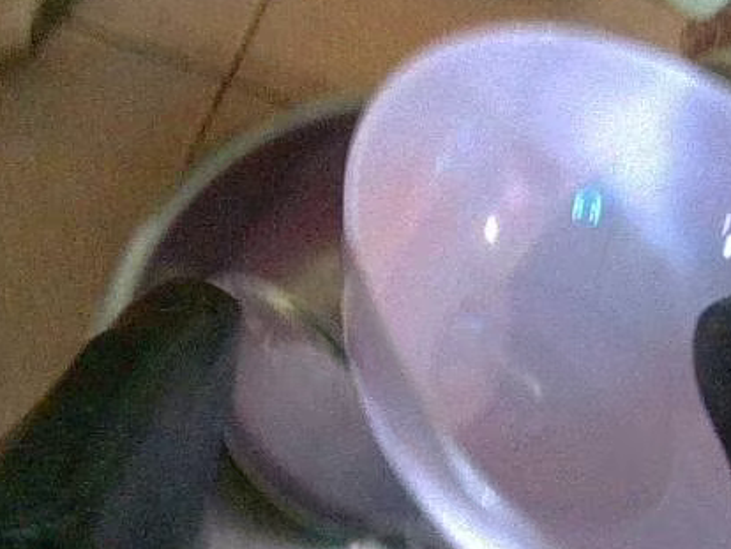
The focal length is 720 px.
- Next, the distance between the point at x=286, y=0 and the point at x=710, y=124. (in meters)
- approximately 0.151 meters
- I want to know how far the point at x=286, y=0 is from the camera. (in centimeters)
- approximately 24.8 centimeters
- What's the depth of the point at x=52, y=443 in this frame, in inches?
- approximately 2.5 inches
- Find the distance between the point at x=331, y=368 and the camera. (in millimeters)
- approximately 173 millimeters
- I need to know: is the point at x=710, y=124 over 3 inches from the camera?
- yep
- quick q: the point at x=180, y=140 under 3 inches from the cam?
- nope
